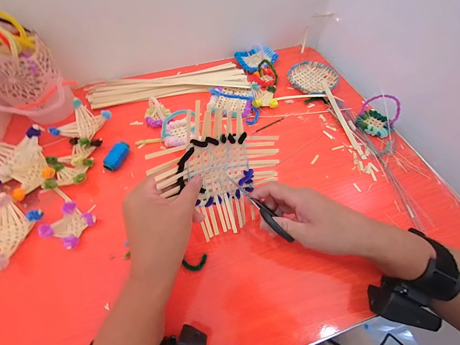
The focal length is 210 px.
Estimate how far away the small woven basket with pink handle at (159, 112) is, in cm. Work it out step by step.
Edge pixels: (149, 98), (170, 114)
Actual size ≈ 5.3 cm
Apparent size = sqrt((170 - 149)^2 + (114 - 98)^2) = 26 px
Depth = focal length * actual size / apparent size = 210 * 5.3 / 26 = 42.8 cm
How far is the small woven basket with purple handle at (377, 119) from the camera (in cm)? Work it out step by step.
Edge pixels: (389, 94), (368, 134)
Actual size ≈ 8.7 cm
Apparent size = sqrt((389 - 368)^2 + (134 - 94)^2) = 45 px
Depth = focal length * actual size / apparent size = 210 * 8.7 / 45 = 40.6 cm
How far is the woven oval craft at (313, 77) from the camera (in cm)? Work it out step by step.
Edge pixels: (287, 77), (339, 77)
Actual size ≈ 12.2 cm
Apparent size = 339 - 287 = 52 px
Depth = focal length * actual size / apparent size = 210 * 12.2 / 52 = 49.3 cm
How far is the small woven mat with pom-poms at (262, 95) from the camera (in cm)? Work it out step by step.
Edge pixels: (252, 102), (277, 102)
Actual size ≈ 5.6 cm
Apparent size = 277 - 252 = 25 px
Depth = focal length * actual size / apparent size = 210 * 5.6 / 25 = 47.0 cm
